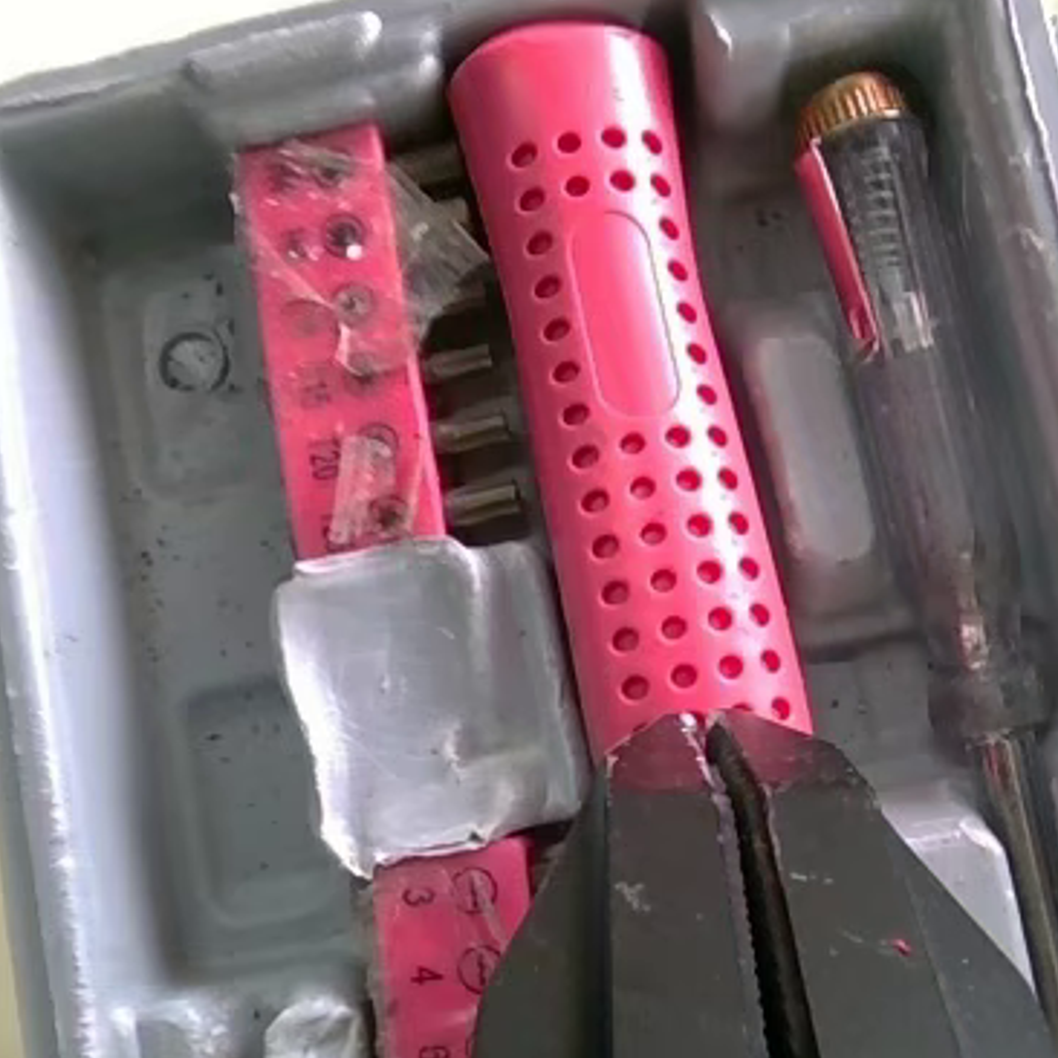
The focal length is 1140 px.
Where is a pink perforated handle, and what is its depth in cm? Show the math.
Location: (620, 403)
Endpoints: (526, 408), (721, 367)
Size in the image = sqrt((721 - 526)**2 + (408 - 367)**2) = 199 px
Actual size ~ 2.1 cm
Depth = focal length * actual size / size in the image = 1140 * 2.1 / 199 = 12.0 cm
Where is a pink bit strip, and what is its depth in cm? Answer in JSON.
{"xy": [359, 403], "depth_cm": 11.8}
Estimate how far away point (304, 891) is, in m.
0.12
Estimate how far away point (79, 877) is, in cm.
11.7
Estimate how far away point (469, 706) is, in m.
0.12
